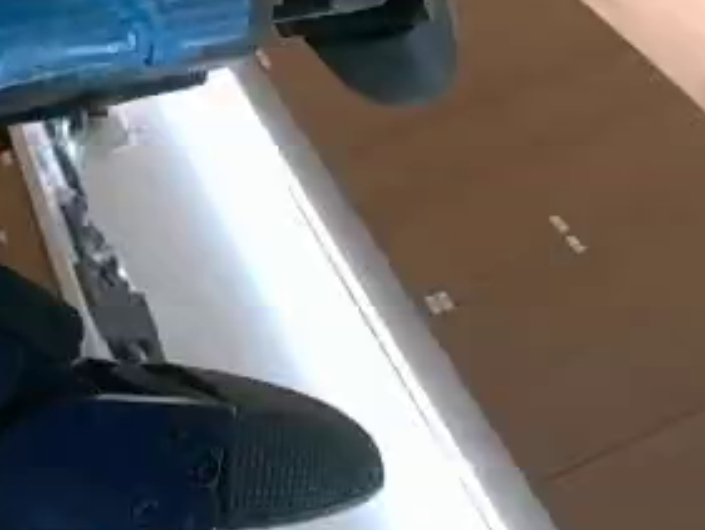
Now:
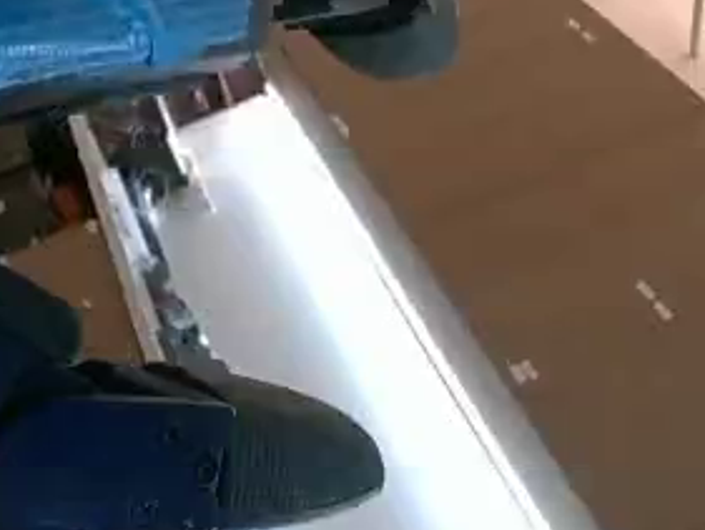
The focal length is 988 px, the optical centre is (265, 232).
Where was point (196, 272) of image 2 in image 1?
[115, 205]
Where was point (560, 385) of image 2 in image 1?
[475, 315]
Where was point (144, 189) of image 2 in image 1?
[62, 121]
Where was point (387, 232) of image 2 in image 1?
[307, 164]
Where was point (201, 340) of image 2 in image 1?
[120, 273]
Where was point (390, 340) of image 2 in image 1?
[309, 272]
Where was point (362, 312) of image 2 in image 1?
[282, 245]
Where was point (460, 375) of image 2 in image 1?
[377, 307]
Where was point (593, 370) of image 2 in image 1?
[506, 301]
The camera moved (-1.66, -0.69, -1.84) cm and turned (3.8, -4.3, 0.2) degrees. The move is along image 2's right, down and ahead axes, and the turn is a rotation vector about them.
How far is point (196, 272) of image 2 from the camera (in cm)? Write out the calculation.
In image 1: (115, 205)
Lens distortion: small
Without the rotation = (115, 205) rotated by (-3.8, 4.3, -0.2) degrees = (190, 271)
Parallax in x = 190 - 196 = -6 px, too small to triangulate
Estimated depth ≈ 294.6 cm
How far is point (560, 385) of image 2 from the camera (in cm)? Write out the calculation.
In image 1: (475, 315)
Lens distortion: small
Without the rotation = (475, 315) rotated by (-3.8, 4.3, -0.2) degrees = (556, 383)
Parallax in x = 556 - 560 = -4 px, too small to triangulate
Estimated depth ≈ 215.1 cm
